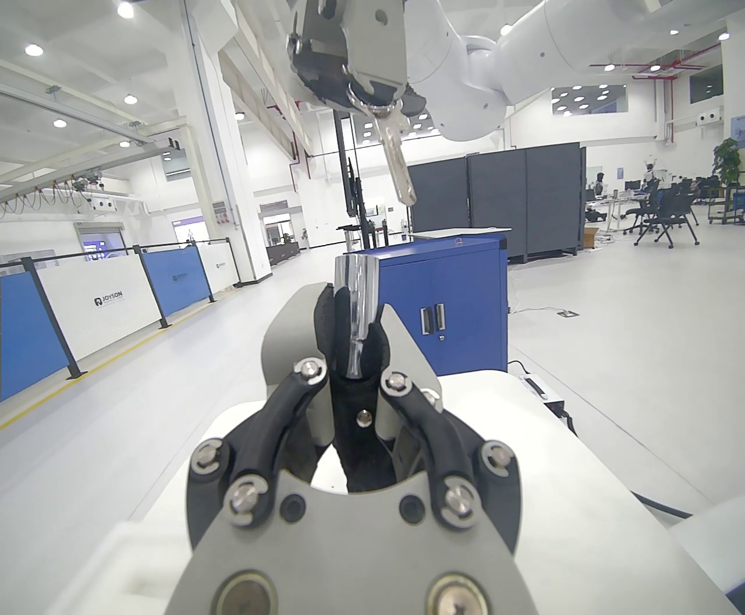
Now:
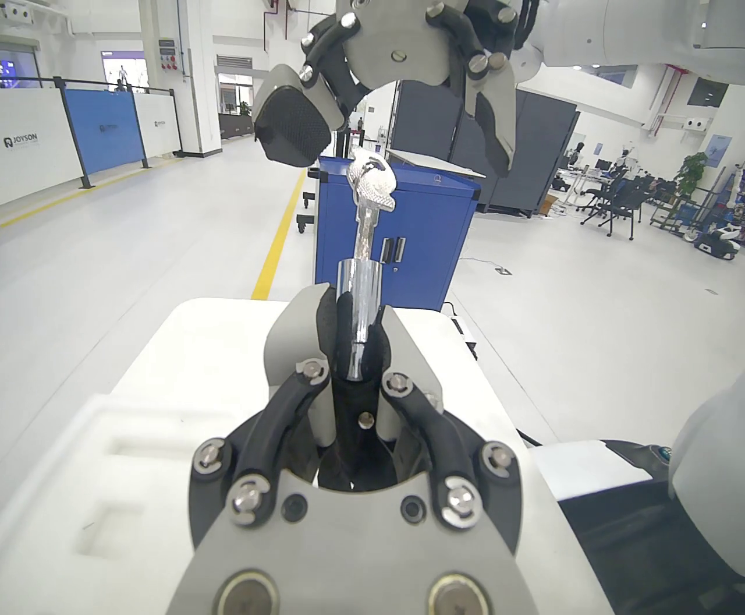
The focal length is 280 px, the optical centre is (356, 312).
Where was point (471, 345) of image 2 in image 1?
[558, 404]
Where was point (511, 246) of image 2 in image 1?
[566, 287]
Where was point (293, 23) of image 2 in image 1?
[313, 166]
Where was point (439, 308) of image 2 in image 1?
[504, 368]
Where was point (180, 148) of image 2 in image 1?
[239, 280]
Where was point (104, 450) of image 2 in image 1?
[124, 587]
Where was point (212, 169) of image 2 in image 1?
[265, 290]
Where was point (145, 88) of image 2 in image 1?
[207, 241]
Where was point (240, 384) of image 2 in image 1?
hidden
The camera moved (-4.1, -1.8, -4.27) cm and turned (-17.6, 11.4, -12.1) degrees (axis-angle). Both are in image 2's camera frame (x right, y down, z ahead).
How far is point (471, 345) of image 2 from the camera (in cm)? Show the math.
Match in image 1: (558, 404)
Lens distortion: too large to triangulate
Depth ≈ 149.0 cm
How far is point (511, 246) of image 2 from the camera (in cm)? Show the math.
Match in image 1: (566, 287)
Lens distortion: too large to triangulate
Depth ≈ 322.2 cm
